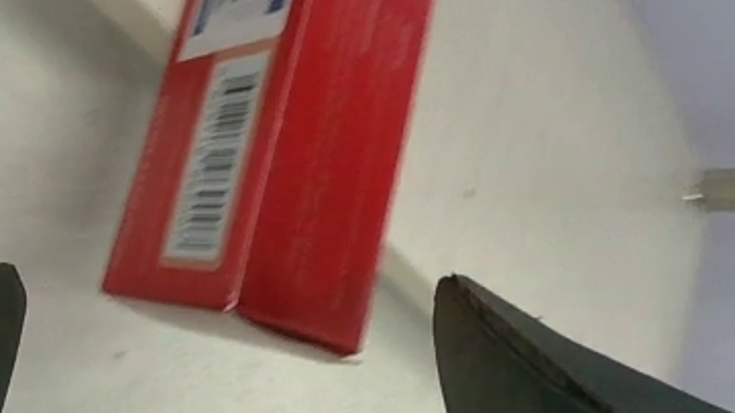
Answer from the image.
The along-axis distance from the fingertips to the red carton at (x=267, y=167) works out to 1.9 cm.
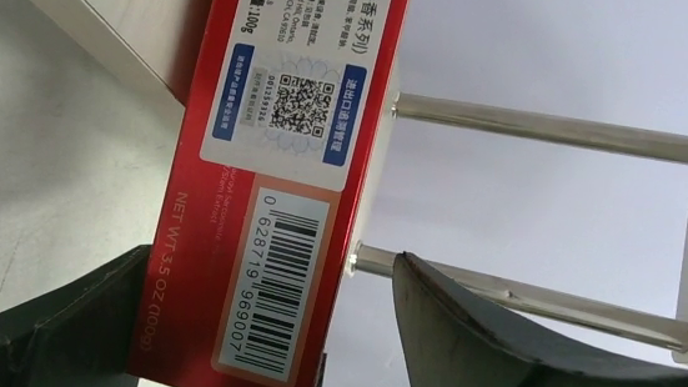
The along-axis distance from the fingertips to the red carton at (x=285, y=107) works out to 0.9 cm.
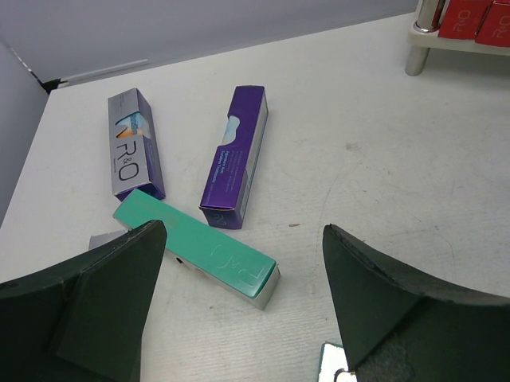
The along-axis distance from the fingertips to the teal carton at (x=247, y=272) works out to 4.1 cm.
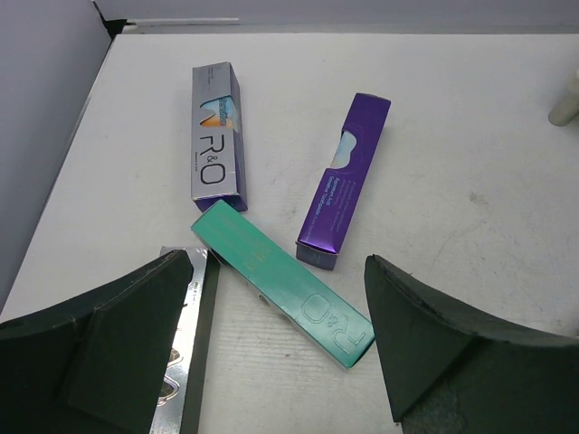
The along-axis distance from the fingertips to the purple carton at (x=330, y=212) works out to 13.1 cm.
